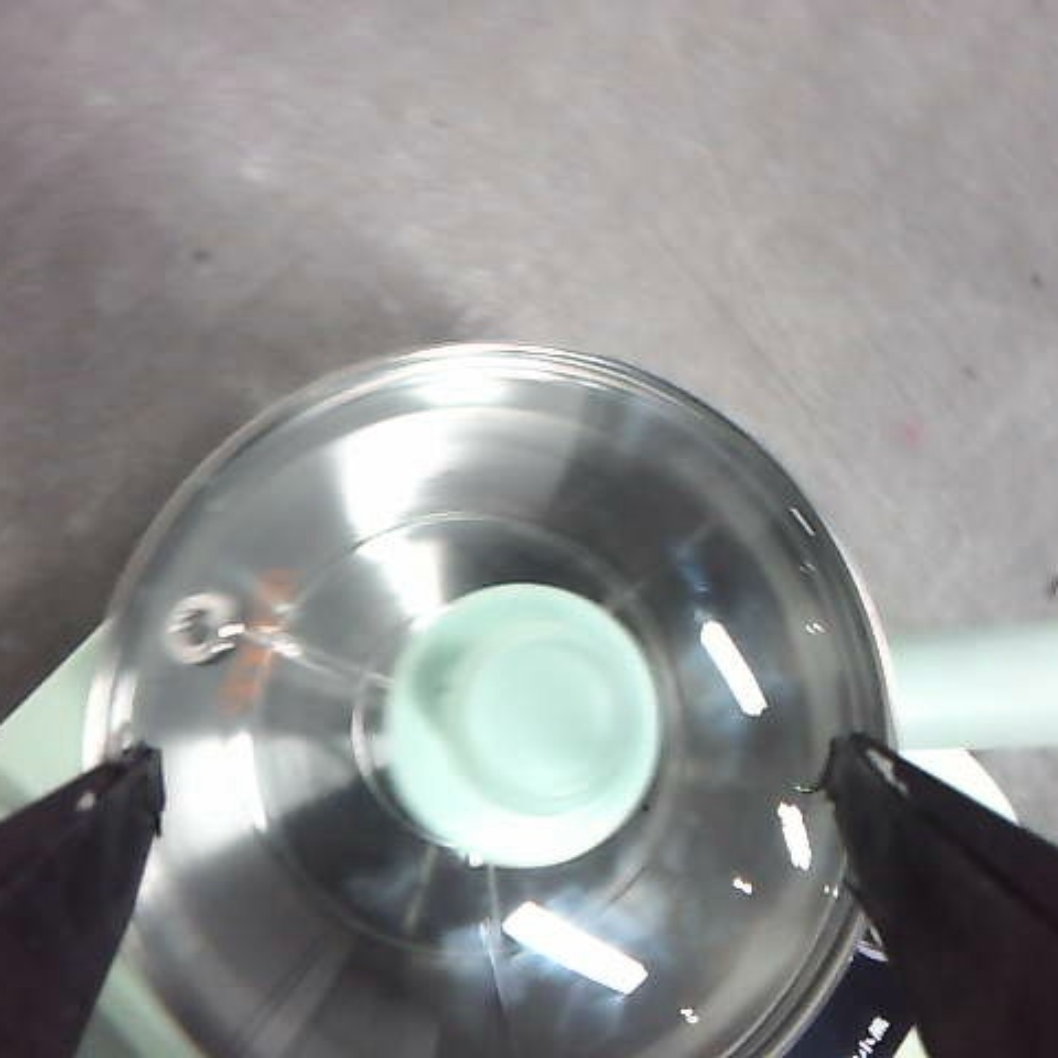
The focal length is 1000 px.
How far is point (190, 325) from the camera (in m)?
0.35
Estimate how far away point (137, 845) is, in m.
0.12
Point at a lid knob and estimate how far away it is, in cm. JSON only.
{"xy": [521, 724], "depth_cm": 15.4}
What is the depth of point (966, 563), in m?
0.37
